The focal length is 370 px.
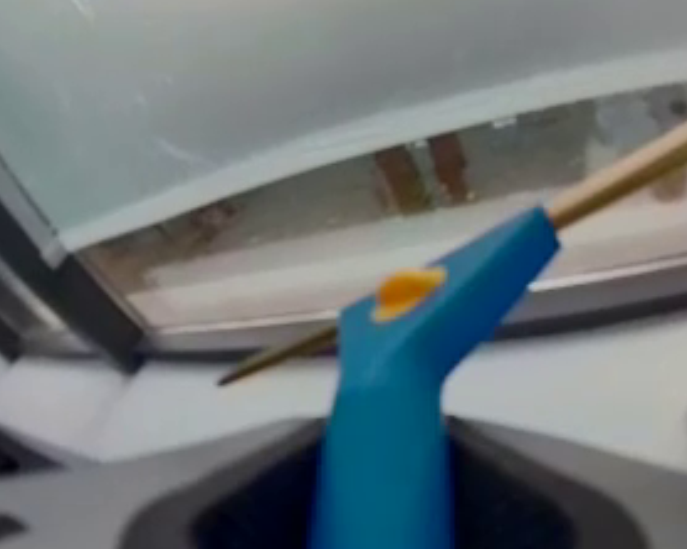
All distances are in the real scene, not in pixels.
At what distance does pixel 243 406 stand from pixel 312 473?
720mm

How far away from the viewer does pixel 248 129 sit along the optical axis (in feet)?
1.673

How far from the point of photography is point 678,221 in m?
0.531

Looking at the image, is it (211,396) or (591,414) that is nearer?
(591,414)

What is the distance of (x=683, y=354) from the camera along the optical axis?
0.445 metres

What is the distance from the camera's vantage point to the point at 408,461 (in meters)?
0.089

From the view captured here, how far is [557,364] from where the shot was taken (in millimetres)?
544

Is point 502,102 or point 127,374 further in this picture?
point 127,374

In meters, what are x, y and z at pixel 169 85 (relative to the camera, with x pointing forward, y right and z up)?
(0.479, -0.259, 0.268)

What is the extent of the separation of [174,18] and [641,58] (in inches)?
23.61

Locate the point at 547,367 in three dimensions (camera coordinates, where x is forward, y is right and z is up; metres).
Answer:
(0.550, 0.329, -0.158)

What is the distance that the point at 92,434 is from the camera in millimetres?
888

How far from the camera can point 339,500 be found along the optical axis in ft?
0.289

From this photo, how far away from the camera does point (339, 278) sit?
80.1 centimetres

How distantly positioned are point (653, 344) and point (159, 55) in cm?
87.1

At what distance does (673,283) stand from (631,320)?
96mm

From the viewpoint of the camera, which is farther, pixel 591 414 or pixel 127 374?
pixel 127 374

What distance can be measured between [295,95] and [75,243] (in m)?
0.695

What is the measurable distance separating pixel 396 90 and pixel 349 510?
0.454m

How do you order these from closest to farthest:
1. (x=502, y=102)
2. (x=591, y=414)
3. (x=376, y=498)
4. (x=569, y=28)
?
(x=376, y=498), (x=569, y=28), (x=502, y=102), (x=591, y=414)

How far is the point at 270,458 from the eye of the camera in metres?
0.086

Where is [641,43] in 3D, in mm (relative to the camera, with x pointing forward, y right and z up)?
(308, 350, 270)

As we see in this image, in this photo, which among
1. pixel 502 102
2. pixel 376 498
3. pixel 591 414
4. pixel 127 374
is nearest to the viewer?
pixel 376 498
